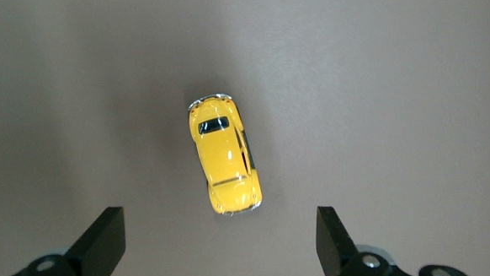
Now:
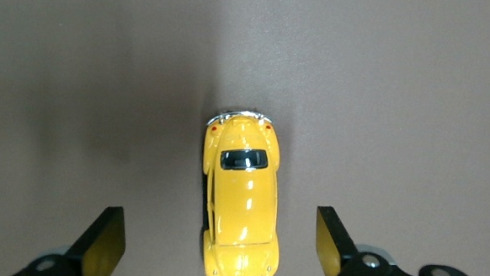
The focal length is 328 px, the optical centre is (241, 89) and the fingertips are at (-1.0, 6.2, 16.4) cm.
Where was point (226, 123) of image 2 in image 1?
[200, 105]
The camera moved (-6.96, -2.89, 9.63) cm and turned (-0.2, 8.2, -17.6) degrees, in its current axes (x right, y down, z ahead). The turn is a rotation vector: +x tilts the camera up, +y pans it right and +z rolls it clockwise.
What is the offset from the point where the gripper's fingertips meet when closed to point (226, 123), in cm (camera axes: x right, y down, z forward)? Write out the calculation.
Match in image 1: (200, 105)
Lens distortion: small
Corrected for the turn = (200, 105) rotated by (0.2, -8.2, 17.6) degrees = (149, 83)
Disparity in x = 149 - 226 = -77 px
Pixels from centre = 149 - 241 = -92 px
Depth = (focal length * move right - pixels from centre * move ahead) / disparity = (328 * (-6.96) - (-92) * 9.63) / (-77) = (-2282.88 - (-885.96)) / (-77) = -1396.92 / (-77) = 18.1 cm
Right of the camera = (x - centre x) * depth / focal length = (226 - 241) * 18.1 / 328 = -0.8 cm
Down from the camera = (y - centre y) * depth / focal length = (123 - 89) * 18.1 / 328 = 1.9 cm
From the fingertips = (right, down, depth) - fingertips = (-0.8, 1.9, 18.1) - (-1.0, 6.2, 16.4) = (0.2, -4.3, 1.7) cm
Between the fingers? no
